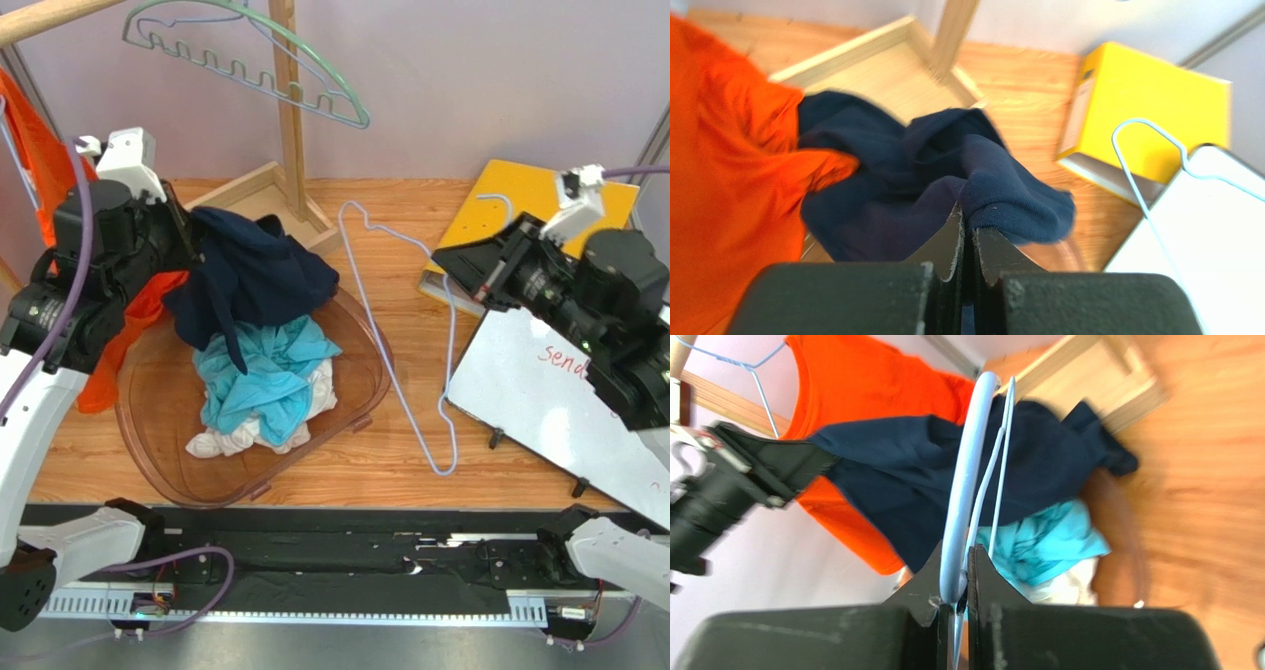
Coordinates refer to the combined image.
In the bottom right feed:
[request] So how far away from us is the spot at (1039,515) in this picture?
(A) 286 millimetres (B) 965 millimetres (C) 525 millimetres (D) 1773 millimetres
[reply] (C) 525 millimetres
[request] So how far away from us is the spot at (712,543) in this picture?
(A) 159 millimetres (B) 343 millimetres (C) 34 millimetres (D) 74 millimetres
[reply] (B) 343 millimetres
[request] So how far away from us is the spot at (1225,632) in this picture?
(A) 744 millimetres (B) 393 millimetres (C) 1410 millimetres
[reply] (B) 393 millimetres
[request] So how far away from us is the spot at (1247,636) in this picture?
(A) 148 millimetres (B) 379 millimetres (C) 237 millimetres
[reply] (B) 379 millimetres
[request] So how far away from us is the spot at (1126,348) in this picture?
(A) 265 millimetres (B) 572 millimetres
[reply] (B) 572 millimetres
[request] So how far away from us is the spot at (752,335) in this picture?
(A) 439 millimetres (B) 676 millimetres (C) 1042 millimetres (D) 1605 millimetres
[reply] (B) 676 millimetres
